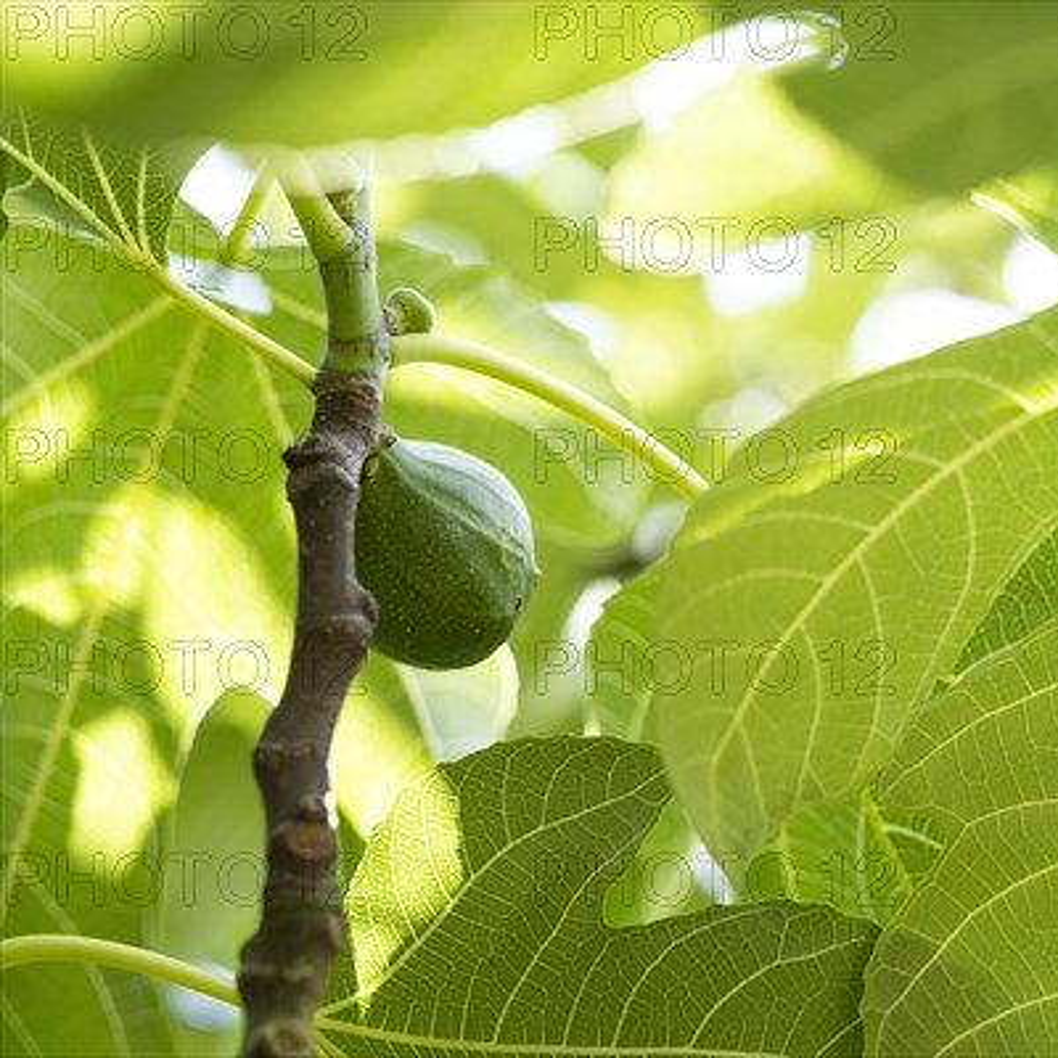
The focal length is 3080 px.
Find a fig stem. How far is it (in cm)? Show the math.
Location: (554, 398)
Opposite edges: (403, 334), (707, 485)
Span in pixels = √((707 - 403)² + (485 - 334)²) = 339 px
Actual span ≈ 5.6 cm
Depth = focal length · actual span / span in pixels = 3080 · 5.6 / 339 = 50.9 cm
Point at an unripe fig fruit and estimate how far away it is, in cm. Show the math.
Location: (443, 554)
Opposite edges: (421, 443), (461, 667)
Span in pixels = √((461 - 421)² + (667 - 443)²) = 228 px
Actual span ≈ 3.7 cm
Depth = focal length · actual span / span in pixels = 3080 · 3.7 / 228 = 50.0 cm
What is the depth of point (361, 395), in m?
0.463
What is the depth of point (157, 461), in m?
0.565
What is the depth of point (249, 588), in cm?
57.1
